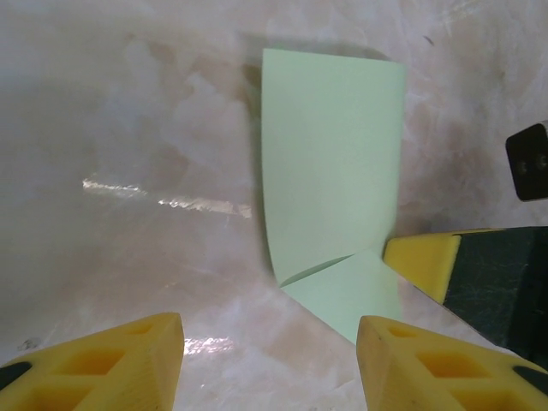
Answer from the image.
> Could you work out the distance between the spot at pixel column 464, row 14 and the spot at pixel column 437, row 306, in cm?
roughly 20.1 centimetres
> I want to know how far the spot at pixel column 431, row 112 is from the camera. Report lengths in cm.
roughly 21.2 centimetres
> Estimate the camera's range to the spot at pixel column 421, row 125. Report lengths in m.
roughly 0.207 metres
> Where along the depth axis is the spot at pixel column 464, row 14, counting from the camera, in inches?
roughly 8.8 inches
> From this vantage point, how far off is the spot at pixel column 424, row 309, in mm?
roughly 230 millimetres
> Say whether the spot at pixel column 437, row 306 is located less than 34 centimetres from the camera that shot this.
yep
